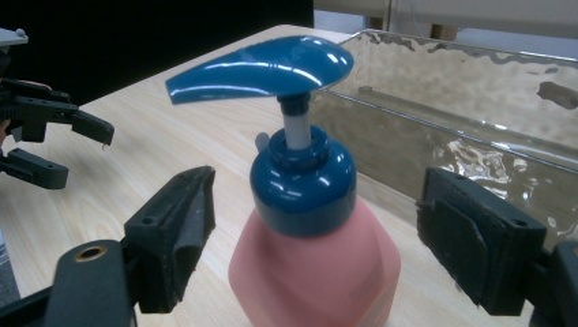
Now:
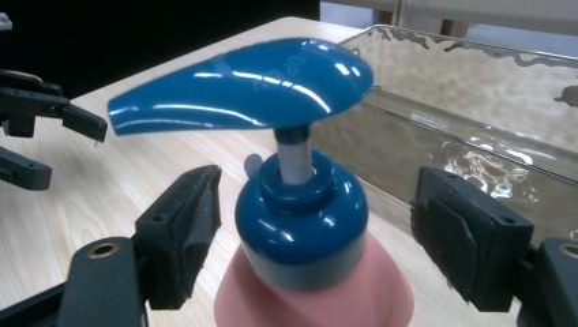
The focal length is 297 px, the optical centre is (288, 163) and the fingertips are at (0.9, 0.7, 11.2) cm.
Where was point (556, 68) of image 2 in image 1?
[528, 65]
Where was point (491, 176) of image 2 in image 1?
[469, 159]
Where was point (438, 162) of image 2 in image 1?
[424, 152]
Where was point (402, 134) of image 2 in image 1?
[392, 127]
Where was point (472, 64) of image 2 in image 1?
[453, 64]
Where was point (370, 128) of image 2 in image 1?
[362, 124]
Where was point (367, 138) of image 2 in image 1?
[359, 132]
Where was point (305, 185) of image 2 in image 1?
[306, 150]
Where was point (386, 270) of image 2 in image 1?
[375, 229]
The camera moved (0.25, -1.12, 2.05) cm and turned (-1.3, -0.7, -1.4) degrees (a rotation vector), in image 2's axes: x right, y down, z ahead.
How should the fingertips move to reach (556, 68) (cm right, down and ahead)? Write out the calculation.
Same point in image 1: (528, 65)
Lens distortion: small
Corrected for the turn = (528, 65) rotated by (1.3, 0.7, 1.4) degrees = (538, 62)
Disparity in x = 538 - 556 = -18 px
Pixels from centre = 538 - 288 = 250 px
Depth = (focal length × move right - pixels from centre × move ahead) / disparity = (297 × 0.25 - 250 × 2.05) / (-18) = (74.25 - 512.5) / (-18) = -438.25 / (-18) = 24.3 cm
Right of the camera ≈ 22.1 cm
Down from the camera ≈ -7.8 cm
From the fingertips = (right, down, depth) - fingertips = (22.1, -7.8, 24.3) - (0.9, 0.7, 11.2) = (21.2, -8.5, 13.1) cm
Would closing now pinch that exact spot? no
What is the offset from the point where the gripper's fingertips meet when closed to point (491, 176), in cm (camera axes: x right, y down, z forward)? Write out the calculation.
Same point in image 1: (469, 159)
Lens distortion: small
Corrected for the turn = (469, 159) rotated by (1.3, 0.7, 1.4) degrees = (474, 157)
Disparity in y = 157 - 176 = -19 px
Pixels from centre = 157 - 163 = -6 px
Depth = (focal length × move down - pixels from centre × move ahead) / disparity = (297 × (-1.12) - (-6) × 2.05) / (-19) = (-332.64 - (-12.3)) / (-19) = -320.34 / (-19) = 16.9 cm
Right of the camera ≈ 11.7 cm
Down from the camera ≈ 0.8 cm
From the fingertips = (right, down, depth) - fingertips = (11.7, 0.8, 16.9) - (0.9, 0.7, 11.2) = (10.8, 0.1, 5.7) cm
Would closing now pinch that exact spot? no
